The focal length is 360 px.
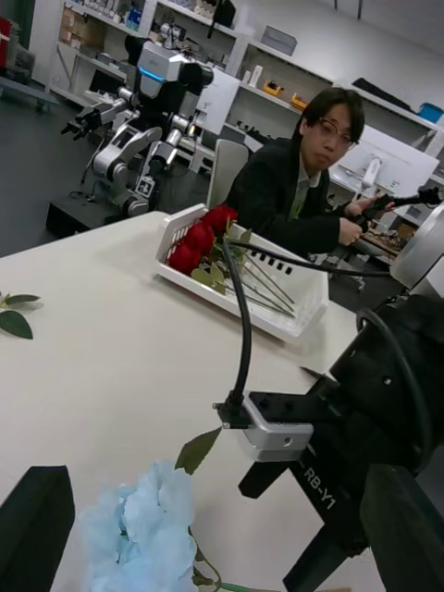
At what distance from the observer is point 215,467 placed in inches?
16.96

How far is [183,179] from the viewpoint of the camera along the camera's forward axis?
4978mm

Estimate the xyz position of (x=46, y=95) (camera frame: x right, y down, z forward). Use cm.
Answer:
(-254.7, -295.3, 527.7)

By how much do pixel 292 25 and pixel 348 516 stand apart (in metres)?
6.41

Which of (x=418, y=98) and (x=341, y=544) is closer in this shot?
(x=341, y=544)

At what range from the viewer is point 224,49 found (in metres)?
5.39

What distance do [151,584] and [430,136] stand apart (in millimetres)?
6264

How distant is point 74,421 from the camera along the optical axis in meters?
0.41

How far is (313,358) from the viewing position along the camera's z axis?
2.468 ft

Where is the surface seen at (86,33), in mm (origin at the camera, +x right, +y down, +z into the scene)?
(-2085, -4109, 5603)

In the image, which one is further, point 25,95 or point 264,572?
point 25,95

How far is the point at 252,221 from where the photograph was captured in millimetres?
1124

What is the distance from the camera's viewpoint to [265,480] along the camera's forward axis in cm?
30.4

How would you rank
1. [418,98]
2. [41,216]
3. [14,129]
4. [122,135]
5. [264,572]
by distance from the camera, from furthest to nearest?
[418,98], [14,129], [41,216], [122,135], [264,572]

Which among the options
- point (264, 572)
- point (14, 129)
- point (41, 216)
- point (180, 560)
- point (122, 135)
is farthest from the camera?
point (14, 129)

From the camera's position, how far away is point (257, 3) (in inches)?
202.98

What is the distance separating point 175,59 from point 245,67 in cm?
422.1

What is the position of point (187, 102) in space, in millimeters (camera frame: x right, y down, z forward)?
(-189, -1124, 2086)

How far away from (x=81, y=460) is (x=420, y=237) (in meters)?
0.37

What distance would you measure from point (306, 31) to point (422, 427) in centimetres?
632.1

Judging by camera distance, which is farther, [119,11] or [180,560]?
[119,11]

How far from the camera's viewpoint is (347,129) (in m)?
1.10

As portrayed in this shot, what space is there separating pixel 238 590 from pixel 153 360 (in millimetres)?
303
